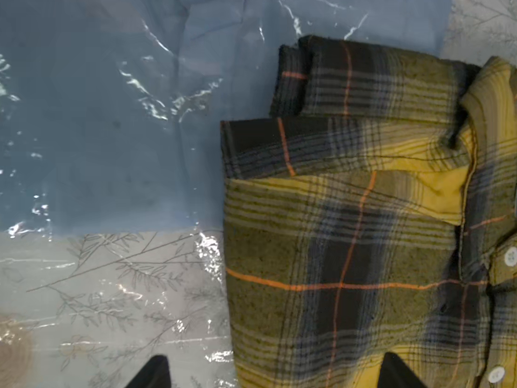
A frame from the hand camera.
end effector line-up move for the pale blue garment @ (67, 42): 10.7 cm to the left; 7.9 cm up
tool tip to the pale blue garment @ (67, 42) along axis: 12.0 cm
